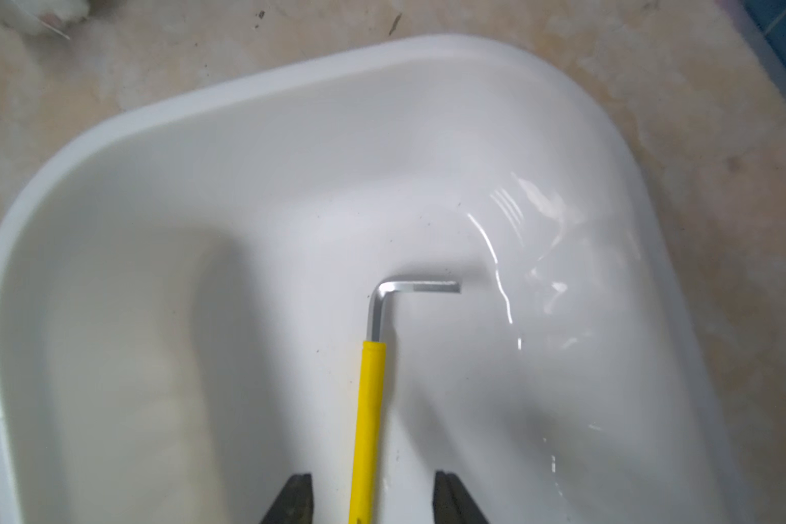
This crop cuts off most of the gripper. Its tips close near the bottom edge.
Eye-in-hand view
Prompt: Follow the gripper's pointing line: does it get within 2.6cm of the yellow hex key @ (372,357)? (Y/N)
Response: Y

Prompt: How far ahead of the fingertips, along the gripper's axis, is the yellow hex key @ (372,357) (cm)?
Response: 4.7cm in the pointing direction.

